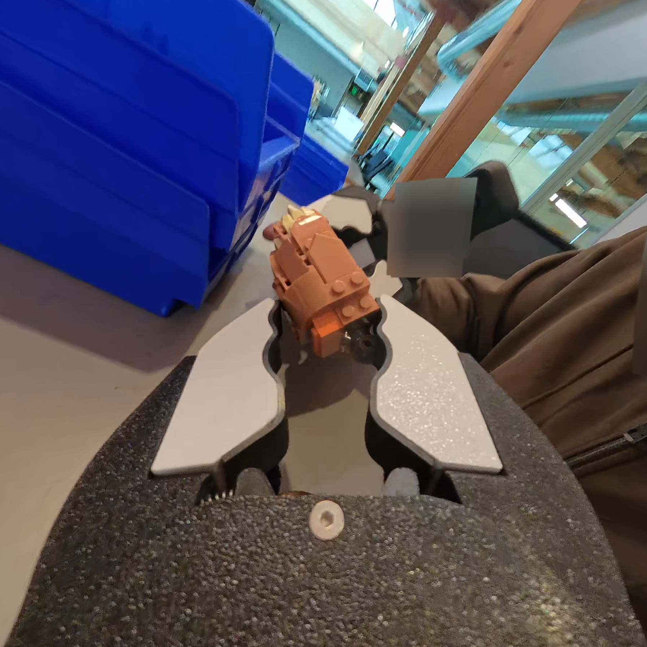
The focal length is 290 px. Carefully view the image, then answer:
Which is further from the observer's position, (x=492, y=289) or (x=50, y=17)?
(x=492, y=289)

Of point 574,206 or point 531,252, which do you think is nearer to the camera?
point 531,252

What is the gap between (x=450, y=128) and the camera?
1.402 metres

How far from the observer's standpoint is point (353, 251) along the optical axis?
24.3 cm

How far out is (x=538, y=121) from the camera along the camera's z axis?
12.676 feet

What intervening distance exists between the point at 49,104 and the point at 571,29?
17.585 ft

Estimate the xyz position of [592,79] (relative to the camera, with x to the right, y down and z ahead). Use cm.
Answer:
(247.3, -224.3, 260.7)

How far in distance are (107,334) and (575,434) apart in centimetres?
36.6

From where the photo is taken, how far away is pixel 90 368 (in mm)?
166

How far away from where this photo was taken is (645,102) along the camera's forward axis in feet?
6.875

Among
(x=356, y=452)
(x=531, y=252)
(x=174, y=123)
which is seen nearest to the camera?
(x=174, y=123)

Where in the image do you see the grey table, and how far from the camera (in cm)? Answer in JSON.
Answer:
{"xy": [57, 369], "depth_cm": 15.7}

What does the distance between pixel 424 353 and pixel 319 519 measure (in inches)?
2.26

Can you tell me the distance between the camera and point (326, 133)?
174.99 inches

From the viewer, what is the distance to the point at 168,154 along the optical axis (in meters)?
0.146

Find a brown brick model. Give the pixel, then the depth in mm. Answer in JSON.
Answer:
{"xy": [320, 282], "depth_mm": 112}

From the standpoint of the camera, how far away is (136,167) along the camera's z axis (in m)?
0.147

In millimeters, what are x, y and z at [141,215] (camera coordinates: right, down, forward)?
(-100, -60, 164)

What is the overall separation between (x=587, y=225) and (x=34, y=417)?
4806 millimetres
